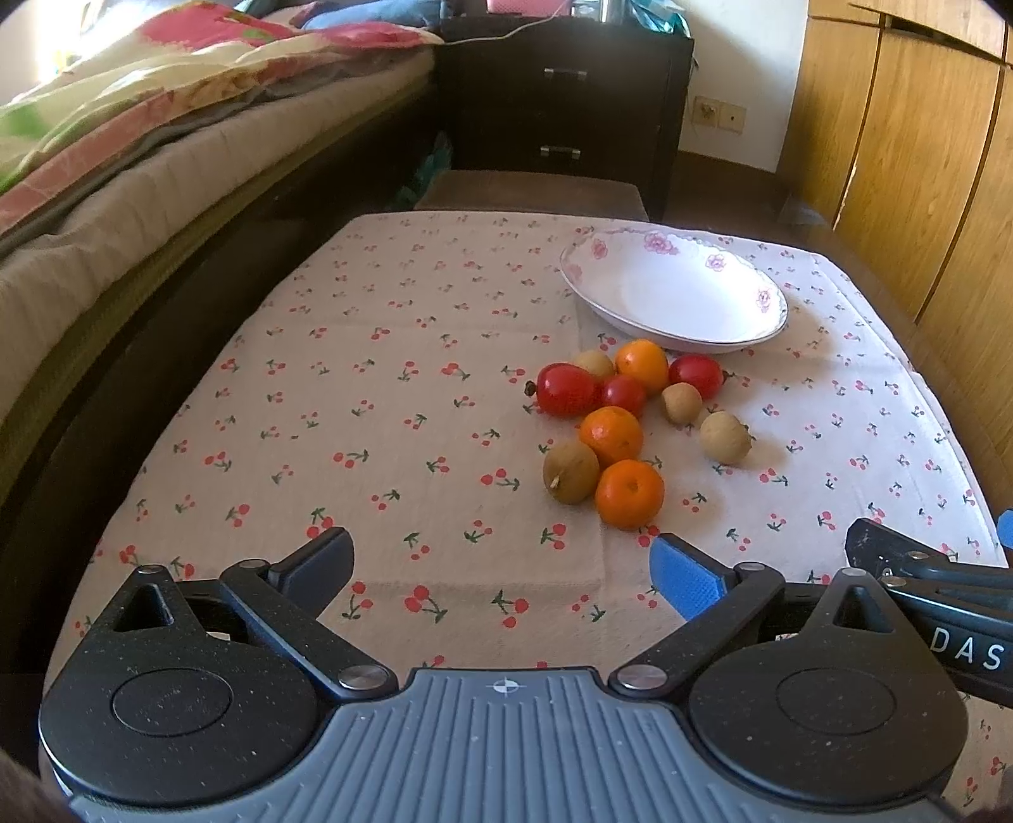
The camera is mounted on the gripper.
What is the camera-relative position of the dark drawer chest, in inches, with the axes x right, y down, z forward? [5.8, -29.1, 33.7]
